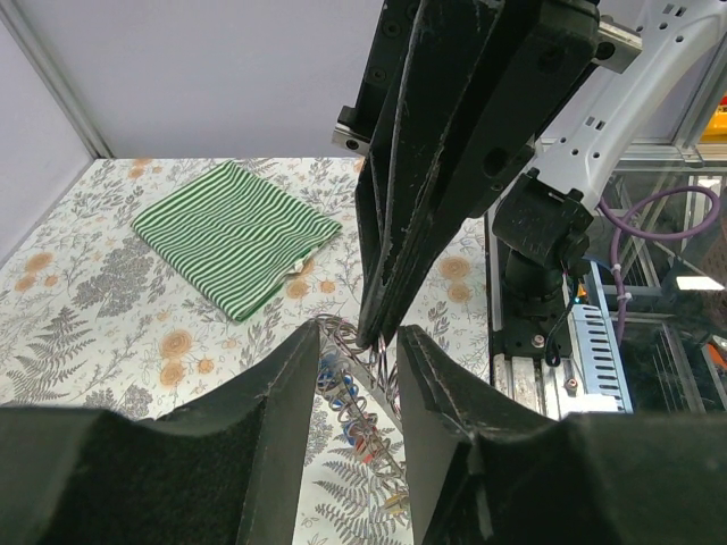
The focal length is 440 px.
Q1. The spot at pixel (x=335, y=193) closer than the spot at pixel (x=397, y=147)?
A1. No.

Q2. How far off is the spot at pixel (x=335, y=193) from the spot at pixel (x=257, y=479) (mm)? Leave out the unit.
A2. 635

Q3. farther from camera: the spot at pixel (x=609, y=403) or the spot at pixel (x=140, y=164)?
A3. spot at pixel (x=140, y=164)

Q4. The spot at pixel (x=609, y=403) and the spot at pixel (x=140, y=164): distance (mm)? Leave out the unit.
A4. 814

